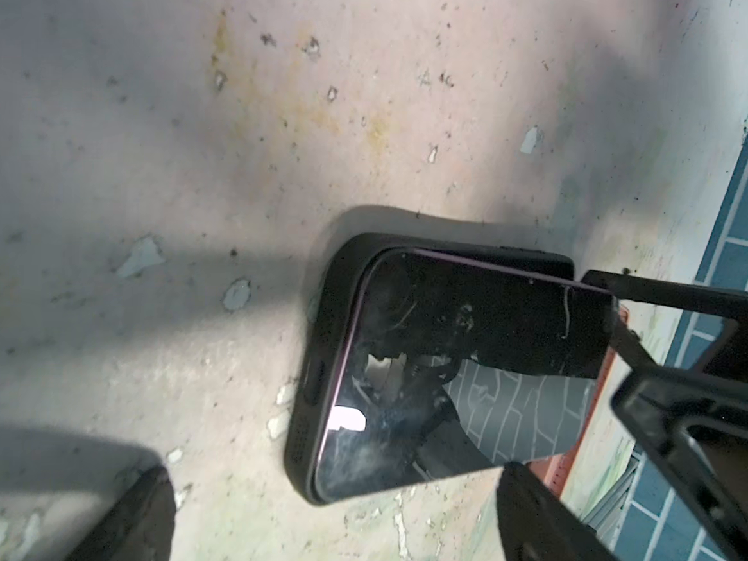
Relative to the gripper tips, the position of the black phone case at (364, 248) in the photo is higher.
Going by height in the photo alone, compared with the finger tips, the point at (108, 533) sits lower.
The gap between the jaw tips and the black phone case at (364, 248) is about 5.1 centimeters.
